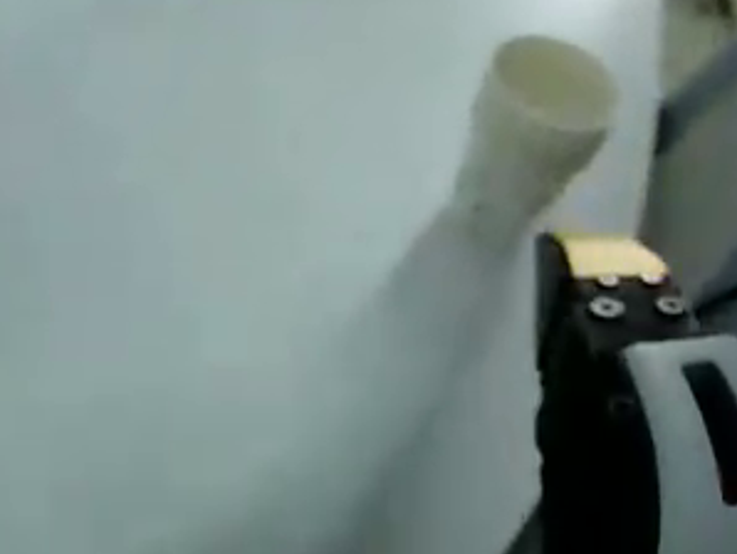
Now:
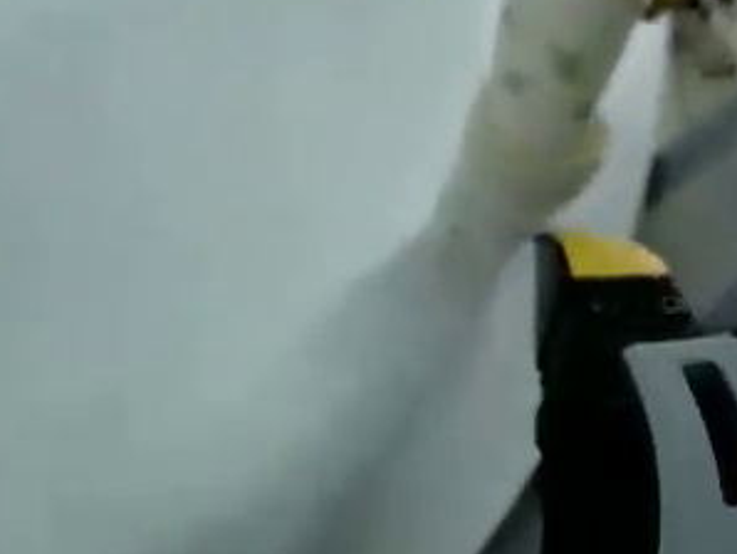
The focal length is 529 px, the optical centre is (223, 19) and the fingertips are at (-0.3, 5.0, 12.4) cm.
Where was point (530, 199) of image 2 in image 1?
[548, 168]
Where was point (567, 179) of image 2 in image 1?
[580, 145]
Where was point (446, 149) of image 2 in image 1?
[455, 131]
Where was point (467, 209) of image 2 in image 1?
[488, 185]
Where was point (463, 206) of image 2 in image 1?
[483, 183]
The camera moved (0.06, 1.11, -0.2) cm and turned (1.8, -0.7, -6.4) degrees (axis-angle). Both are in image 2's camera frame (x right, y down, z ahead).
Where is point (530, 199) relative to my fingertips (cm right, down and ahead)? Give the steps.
Same point in image 1: (548, 168)
Lens distortion: too large to triangulate
Depth ~ 20.3 cm
Right of the camera ~ 14.1 cm
Down from the camera ~ 8.2 cm
From the fingertips = (right, down, depth) - fingertips = (14.1, 8.2, 20.3) - (-0.3, 5.0, 12.4) = (14.4, 3.2, 7.9) cm
Between the fingers? no
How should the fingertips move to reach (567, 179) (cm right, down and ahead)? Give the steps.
Same point in image 1: (580, 145)
Lens distortion: too large to triangulate
Depth ~ 19.2 cm
Right of the camera ~ 15.4 cm
Down from the camera ~ 7.1 cm
From the fingertips = (right, down, depth) - fingertips = (15.4, 7.1, 19.2) - (-0.3, 5.0, 12.4) = (15.7, 2.1, 6.8) cm
Between the fingers? no
